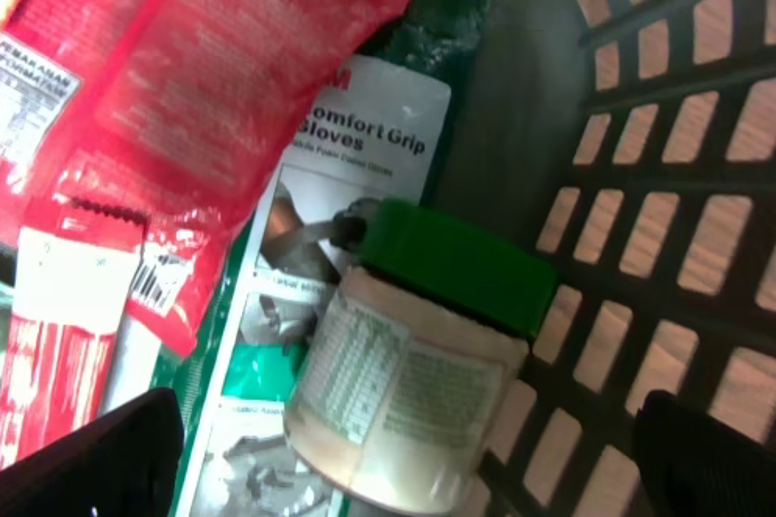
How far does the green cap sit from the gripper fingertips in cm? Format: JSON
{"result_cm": 6.3}
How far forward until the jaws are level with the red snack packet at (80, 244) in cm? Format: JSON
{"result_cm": 6.0}
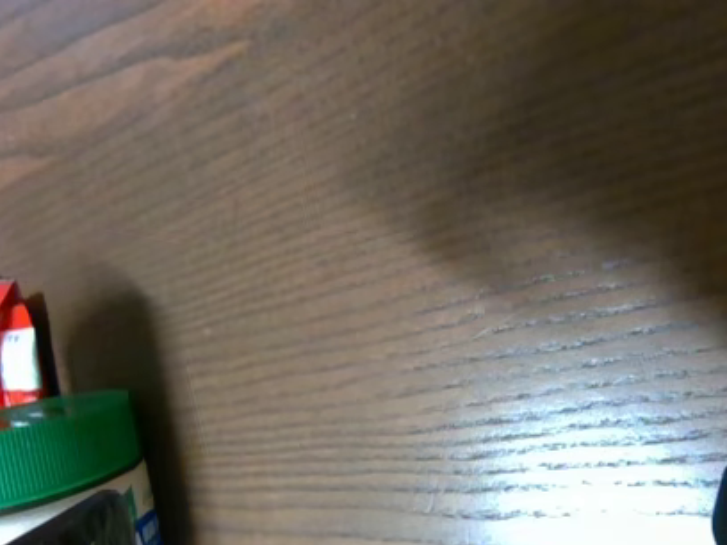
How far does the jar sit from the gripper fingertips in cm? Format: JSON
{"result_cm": 13.7}
